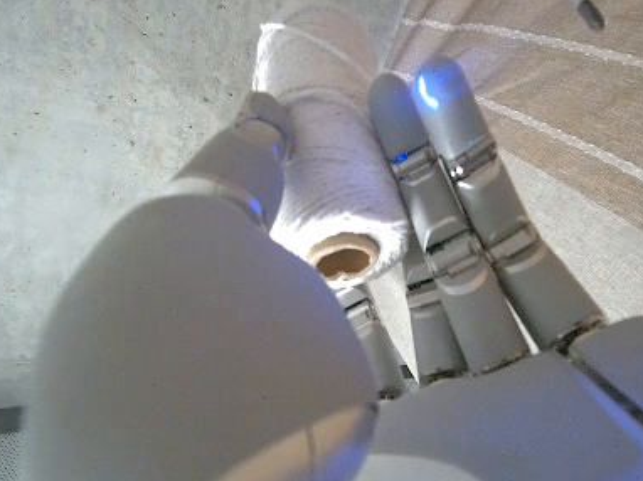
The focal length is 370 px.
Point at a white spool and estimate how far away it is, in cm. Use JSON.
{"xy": [340, 226], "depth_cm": 11.1}
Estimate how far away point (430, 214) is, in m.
0.115
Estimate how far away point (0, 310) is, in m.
0.936
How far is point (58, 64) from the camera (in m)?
0.721
